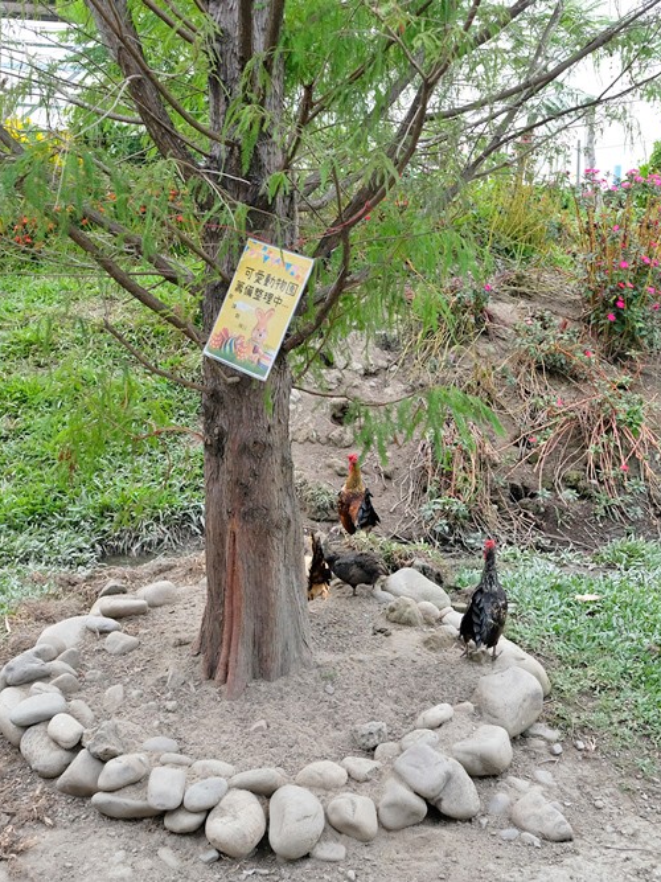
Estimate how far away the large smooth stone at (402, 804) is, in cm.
269.3
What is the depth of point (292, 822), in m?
2.562
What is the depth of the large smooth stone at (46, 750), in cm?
288.9
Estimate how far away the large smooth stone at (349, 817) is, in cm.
262.3
